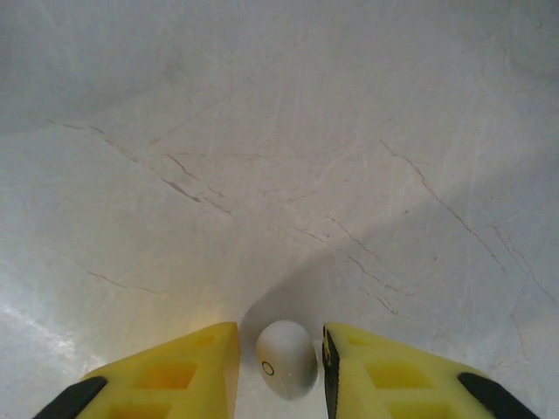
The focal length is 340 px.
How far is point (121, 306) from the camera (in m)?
0.082
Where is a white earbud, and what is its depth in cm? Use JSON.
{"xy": [286, 358], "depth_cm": 8.8}
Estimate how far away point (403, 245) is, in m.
0.105
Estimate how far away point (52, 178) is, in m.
0.071
